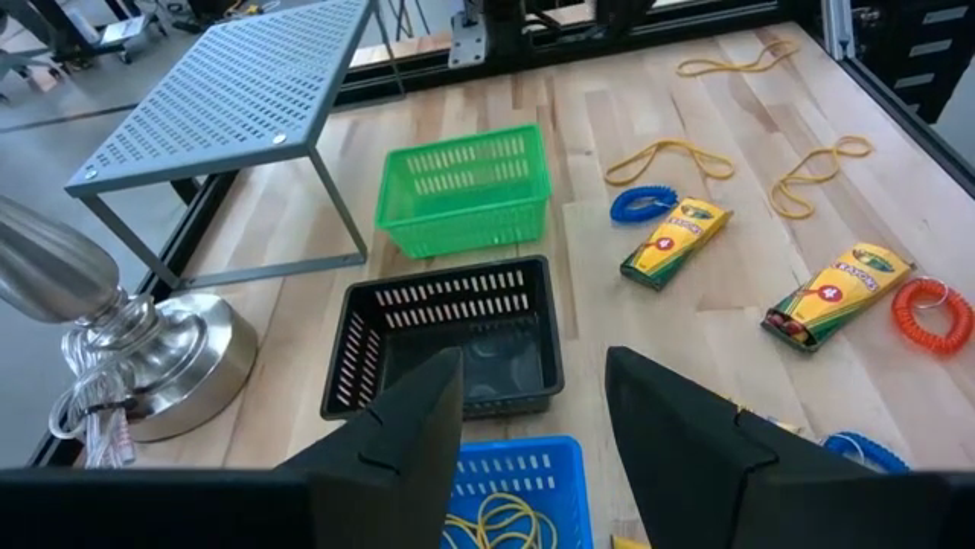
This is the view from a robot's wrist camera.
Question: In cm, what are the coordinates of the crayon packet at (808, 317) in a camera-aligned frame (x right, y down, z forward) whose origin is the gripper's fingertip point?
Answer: (20.0, 0.7, 21.6)

